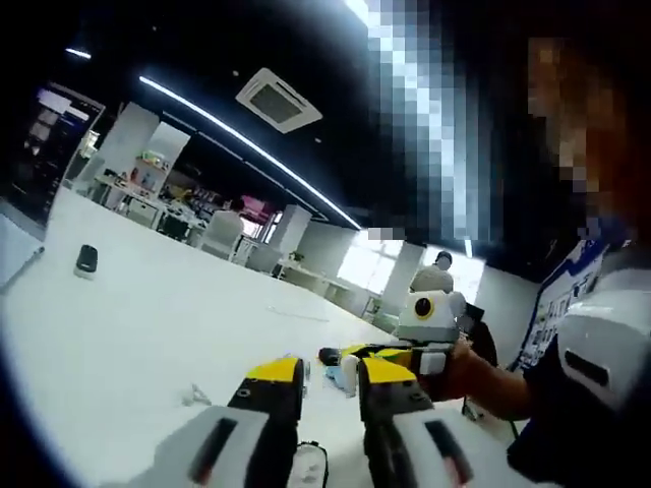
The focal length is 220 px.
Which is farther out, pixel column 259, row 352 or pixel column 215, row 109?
Pixel column 215, row 109
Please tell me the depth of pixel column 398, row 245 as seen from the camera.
513 centimetres
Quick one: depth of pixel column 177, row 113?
283 centimetres
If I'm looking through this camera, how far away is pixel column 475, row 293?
384 centimetres
